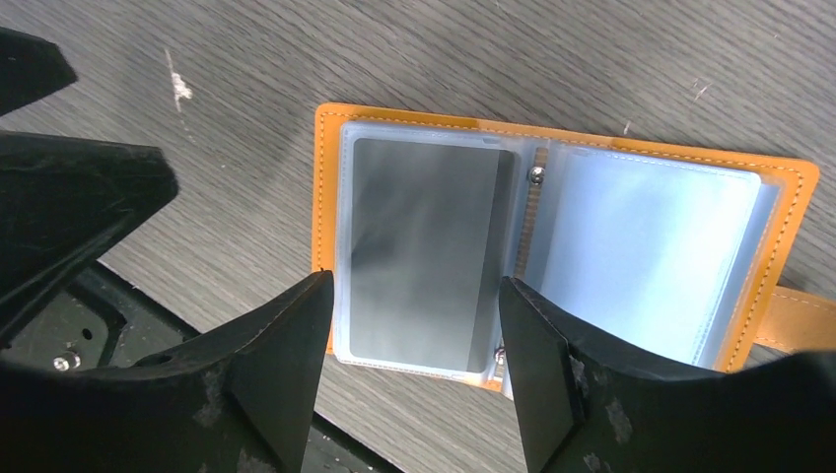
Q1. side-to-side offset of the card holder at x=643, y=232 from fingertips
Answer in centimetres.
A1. Right by 7 centimetres.

